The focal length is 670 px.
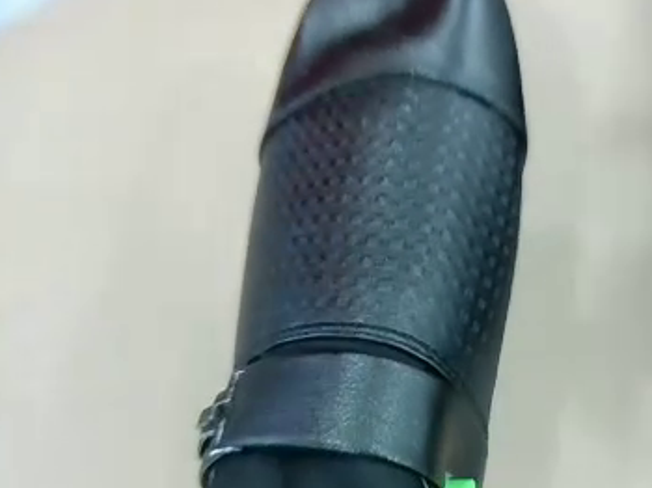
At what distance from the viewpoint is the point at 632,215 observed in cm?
29.7

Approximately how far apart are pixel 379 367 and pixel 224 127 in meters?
0.246

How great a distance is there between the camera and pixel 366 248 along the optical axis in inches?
5.96

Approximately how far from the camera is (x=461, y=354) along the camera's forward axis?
0.148 metres

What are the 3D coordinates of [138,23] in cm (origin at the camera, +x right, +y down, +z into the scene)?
(-11.2, -13.0, 37.4)

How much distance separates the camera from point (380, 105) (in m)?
0.166

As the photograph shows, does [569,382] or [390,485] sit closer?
[390,485]

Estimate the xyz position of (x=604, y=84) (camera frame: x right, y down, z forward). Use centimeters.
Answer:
(13.1, -8.0, 30.1)

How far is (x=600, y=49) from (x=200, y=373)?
0.881 ft

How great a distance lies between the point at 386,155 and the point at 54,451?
1.106 ft

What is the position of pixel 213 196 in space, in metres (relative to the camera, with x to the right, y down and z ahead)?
(-0.061, -0.026, 0.360)

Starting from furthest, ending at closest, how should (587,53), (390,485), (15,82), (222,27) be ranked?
1. (15,82)
2. (222,27)
3. (587,53)
4. (390,485)

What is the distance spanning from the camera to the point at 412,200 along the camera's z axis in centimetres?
15.6

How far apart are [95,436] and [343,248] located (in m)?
0.297

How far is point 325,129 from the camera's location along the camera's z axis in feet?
0.550

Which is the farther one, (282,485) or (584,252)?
(584,252)

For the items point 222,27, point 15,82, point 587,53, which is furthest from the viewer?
point 15,82

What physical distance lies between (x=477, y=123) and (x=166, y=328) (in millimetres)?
250

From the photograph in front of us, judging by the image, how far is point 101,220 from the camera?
0.381m

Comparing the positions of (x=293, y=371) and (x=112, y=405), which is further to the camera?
(x=112, y=405)

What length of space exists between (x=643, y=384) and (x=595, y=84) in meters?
0.149

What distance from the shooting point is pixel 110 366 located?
380 mm

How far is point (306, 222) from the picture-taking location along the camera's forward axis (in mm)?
158
